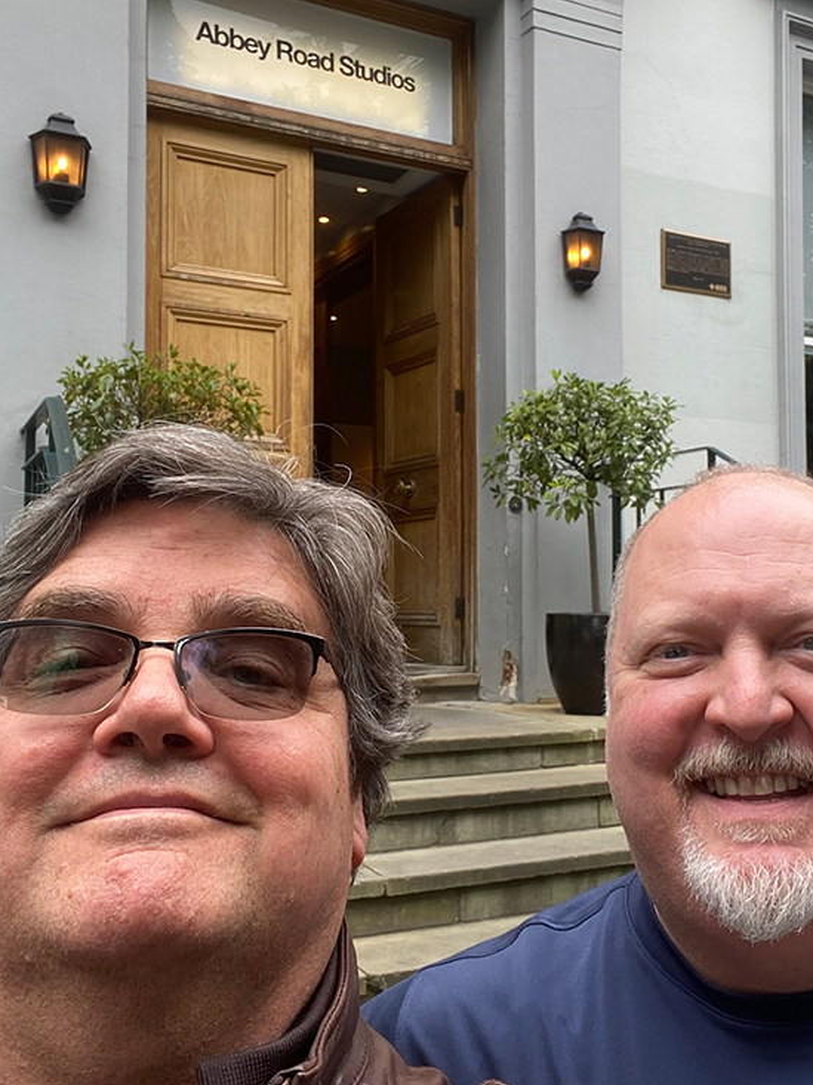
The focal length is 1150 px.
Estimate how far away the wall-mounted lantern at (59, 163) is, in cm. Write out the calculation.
Opposite edges: (55, 113), (67, 213)
Actual span ≈ 37.2 cm
Span in the image = sqrt((67 - 55)^2 + (213 - 113)^2) = 101 px
Distance from the camera = focal length * actual span / span in the image = 1150 * 37.2 / 101 = 423.6 cm
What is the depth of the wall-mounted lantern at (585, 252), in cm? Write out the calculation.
Opposite edges: (578, 212), (586, 290)
Actual span ≈ 36.2 cm
Span in the image = sqrt((586 - 578)^2 + (290 - 212)^2) = 78 px
Distance from the camera = focal length * actual span / span in the image = 1150 * 36.2 / 78 = 533.7 cm
